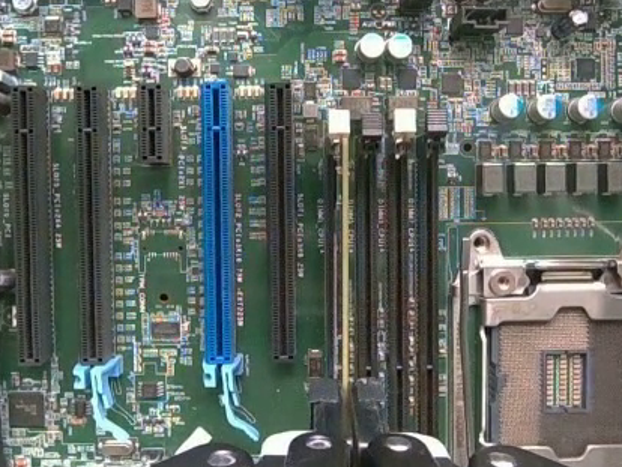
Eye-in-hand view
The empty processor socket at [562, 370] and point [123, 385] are 14.8cm apart.
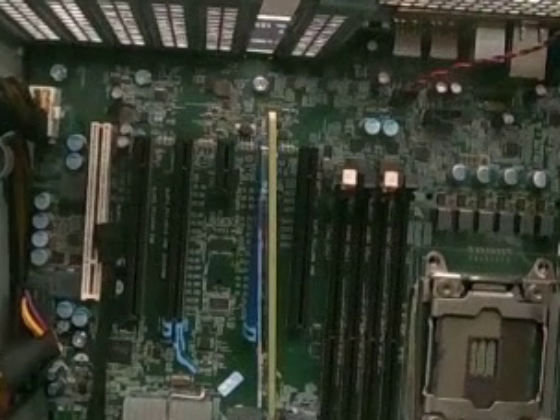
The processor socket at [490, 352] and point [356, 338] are 6.9cm apart.
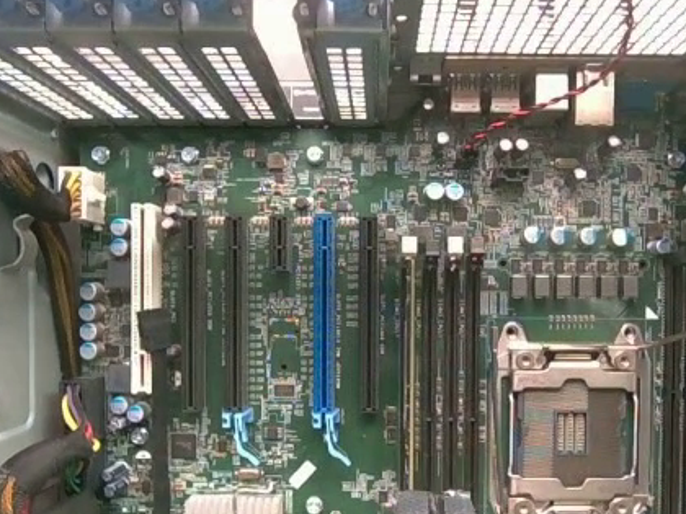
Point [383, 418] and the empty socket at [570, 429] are 8.9cm apart.
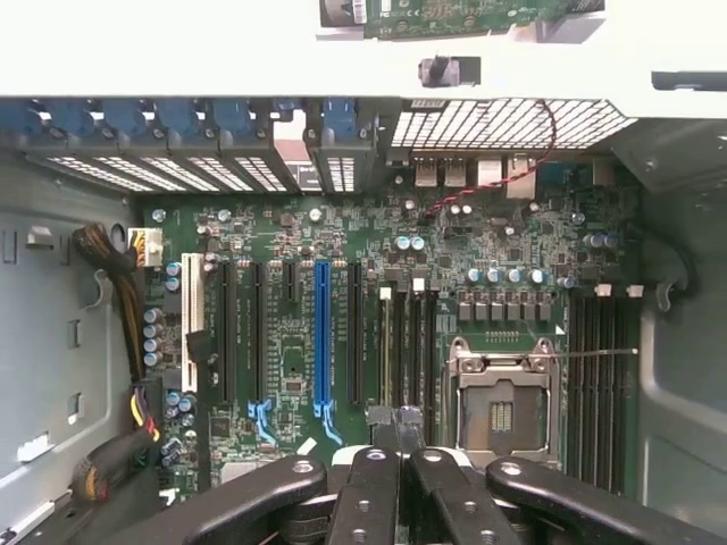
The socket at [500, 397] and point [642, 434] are 9.7cm apart.
